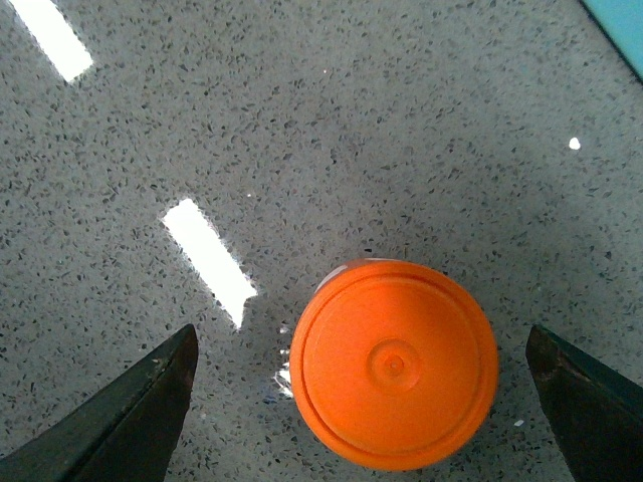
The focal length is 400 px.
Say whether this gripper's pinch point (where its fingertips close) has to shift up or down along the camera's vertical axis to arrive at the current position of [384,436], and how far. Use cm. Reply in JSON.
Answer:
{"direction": "down", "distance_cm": 1.8}

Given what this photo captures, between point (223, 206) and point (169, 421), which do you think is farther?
point (223, 206)

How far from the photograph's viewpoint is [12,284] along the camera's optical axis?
0.547 feet

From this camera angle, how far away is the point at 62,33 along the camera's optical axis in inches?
6.75

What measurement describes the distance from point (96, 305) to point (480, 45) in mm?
194

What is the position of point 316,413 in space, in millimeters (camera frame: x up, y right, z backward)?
(-36, -1, -87)

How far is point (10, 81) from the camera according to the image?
0.561 feet

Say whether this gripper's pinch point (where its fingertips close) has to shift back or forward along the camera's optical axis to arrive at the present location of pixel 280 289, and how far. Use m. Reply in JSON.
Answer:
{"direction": "forward", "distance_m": 0.064}

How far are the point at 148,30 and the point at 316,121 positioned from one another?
83mm

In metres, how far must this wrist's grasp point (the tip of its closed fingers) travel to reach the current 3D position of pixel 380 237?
0.07

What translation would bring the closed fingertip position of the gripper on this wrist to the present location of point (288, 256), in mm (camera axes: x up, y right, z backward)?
(18, -22, -65)

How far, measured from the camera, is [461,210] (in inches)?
6.48

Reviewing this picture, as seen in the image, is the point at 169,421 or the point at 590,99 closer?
the point at 169,421

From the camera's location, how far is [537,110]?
0.543 feet

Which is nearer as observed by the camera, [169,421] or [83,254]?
[169,421]

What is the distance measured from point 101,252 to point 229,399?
8.1 centimetres

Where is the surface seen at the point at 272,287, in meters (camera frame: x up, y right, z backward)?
(-0.017, -0.020, -0.165)

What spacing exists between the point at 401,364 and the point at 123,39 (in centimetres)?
17.6

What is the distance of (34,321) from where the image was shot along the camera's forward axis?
0.544 ft

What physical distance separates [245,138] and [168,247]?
56mm

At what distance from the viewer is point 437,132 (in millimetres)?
166

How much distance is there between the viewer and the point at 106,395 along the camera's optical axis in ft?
0.23

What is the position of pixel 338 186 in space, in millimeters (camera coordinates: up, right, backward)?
(25, 7, -166)

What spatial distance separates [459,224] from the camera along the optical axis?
0.16m

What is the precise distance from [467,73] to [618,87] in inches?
2.47
